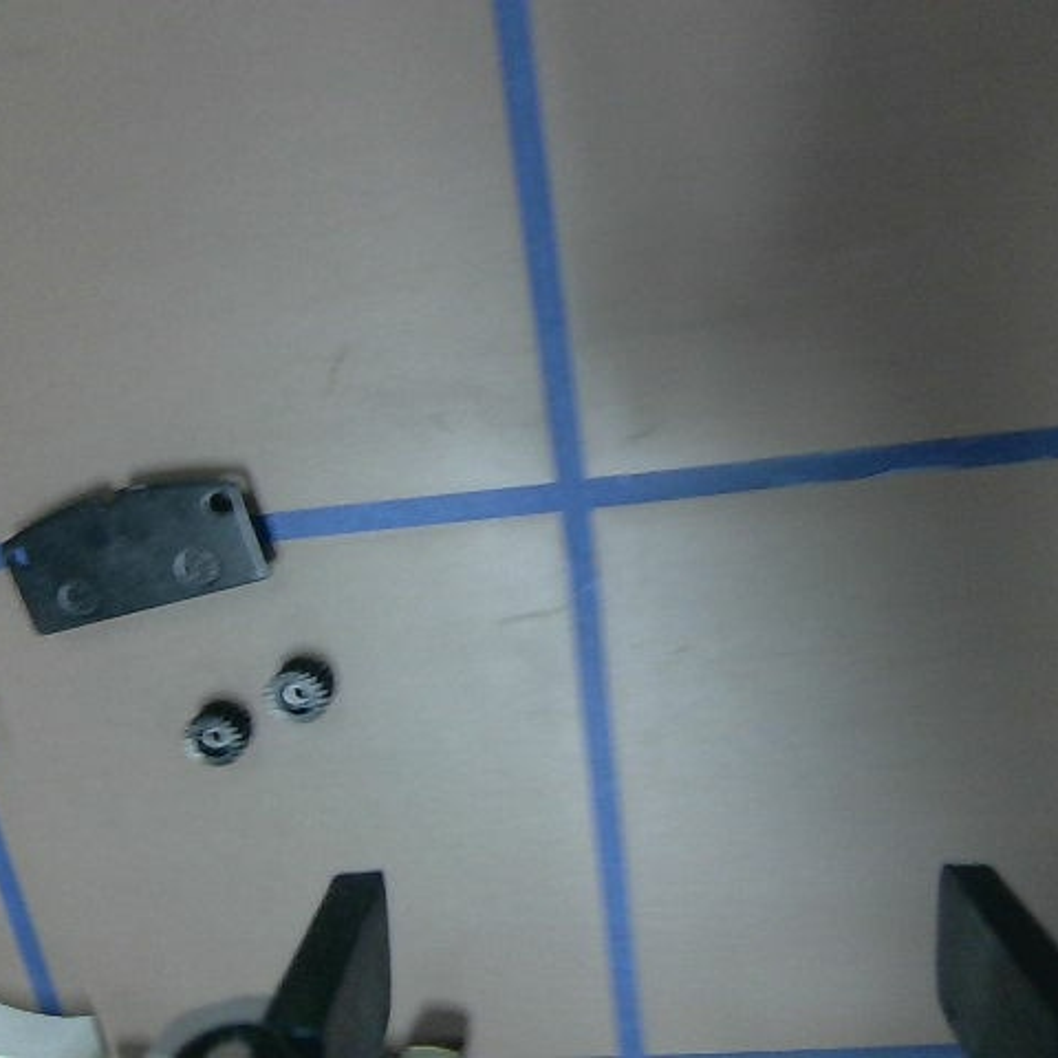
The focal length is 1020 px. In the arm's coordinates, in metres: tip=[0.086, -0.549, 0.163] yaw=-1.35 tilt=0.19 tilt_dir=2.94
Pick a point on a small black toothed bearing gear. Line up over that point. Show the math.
Small black toothed bearing gear: at (217, 732)
Where the gripper would land: (662, 548)
Error right in the picture: about -0.160 m
Error up in the picture: about -0.068 m
Picture right, in the arm's axes = (cos(yaw), sin(yaw)) = (cos(-1.35), sin(-1.35)) = (0.219, -0.976)
Picture up, in the arm's axes = (-sin(yaw), cos(yaw)) = (0.976, 0.219)
Move = error right * picture right + error up * picture up = -0.160 * (0.219, -0.976) + (-0.068) * (0.976, 0.219) = (-0.101, 0.141) m
Target = tip + move = (0.086, -0.549) + (-0.101, 0.141) = (-0.015, -0.408) m
Length of the move = sqrt((-0.101)^2 + 0.141^2) = 0.173 m
Lined up before moving (within 0.02 m)? 0.173 >= 0.02, so no
